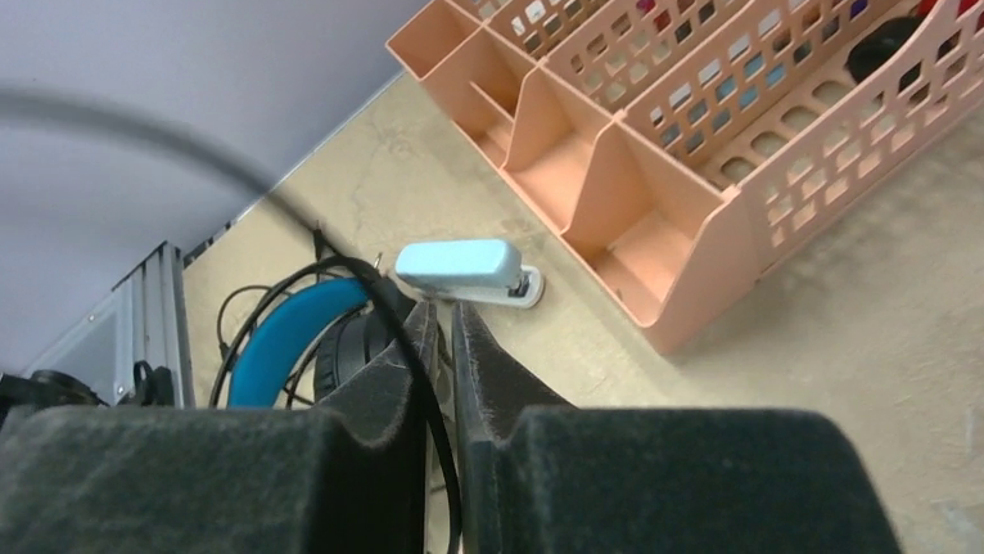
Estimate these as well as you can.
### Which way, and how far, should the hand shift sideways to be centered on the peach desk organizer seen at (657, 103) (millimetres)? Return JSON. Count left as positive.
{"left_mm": -116}

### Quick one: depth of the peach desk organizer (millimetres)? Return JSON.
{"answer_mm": 306}

